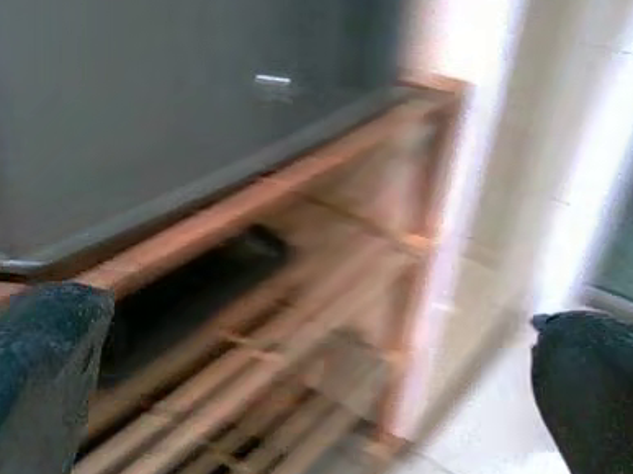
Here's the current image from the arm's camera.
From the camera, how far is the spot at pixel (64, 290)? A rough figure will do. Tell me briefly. The depth is 9 centimeters.
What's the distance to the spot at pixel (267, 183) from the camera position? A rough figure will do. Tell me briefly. I'd say 47 centimeters.
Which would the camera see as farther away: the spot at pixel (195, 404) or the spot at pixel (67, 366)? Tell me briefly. The spot at pixel (195, 404), it's more distant.
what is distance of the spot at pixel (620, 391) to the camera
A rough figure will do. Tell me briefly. 8 centimeters.
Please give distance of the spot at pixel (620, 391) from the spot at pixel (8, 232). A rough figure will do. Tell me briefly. Just about 30 centimeters.
